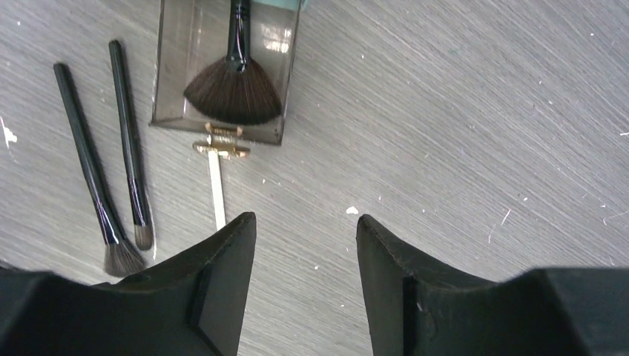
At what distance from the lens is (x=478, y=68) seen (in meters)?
0.274

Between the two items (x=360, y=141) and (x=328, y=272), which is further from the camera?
(x=328, y=272)

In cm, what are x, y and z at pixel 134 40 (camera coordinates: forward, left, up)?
(23.9, 13.2, 10.7)

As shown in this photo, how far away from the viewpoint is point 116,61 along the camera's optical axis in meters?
0.234

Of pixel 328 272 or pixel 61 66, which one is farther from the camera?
pixel 328 272

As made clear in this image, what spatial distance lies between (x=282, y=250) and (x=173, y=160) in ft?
0.398

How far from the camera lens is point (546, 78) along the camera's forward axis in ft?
0.926

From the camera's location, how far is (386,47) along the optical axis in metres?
0.261

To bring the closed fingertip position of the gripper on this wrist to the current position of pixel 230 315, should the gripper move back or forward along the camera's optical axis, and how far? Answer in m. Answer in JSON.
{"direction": "back", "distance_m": 0.049}

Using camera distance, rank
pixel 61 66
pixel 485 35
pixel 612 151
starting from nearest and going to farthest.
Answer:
pixel 61 66, pixel 485 35, pixel 612 151

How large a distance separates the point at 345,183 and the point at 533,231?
0.655 feet

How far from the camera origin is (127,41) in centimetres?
23.8

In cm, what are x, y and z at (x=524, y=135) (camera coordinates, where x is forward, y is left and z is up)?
(29.2, -19.7, 4.3)

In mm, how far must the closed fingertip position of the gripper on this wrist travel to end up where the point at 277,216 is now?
136

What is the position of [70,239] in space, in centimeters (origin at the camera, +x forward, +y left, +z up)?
(26.7, 20.1, -4.9)

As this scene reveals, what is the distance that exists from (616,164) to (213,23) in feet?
1.282

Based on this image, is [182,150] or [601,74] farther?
[601,74]

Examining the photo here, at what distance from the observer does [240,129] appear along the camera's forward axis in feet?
0.723

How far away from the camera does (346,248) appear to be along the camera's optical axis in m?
0.297

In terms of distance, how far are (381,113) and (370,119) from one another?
0.011m

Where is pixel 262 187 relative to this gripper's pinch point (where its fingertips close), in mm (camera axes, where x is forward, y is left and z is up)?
(126, 38, 14)

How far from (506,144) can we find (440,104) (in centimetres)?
7.6

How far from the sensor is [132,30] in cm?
23.7

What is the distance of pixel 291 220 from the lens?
11.22 inches

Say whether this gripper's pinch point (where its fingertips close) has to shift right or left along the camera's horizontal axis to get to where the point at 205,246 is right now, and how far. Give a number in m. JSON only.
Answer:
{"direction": "left", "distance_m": 0.030}

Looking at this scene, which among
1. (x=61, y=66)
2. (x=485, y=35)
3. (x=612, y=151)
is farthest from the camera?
(x=612, y=151)

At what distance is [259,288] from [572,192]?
31.7 centimetres
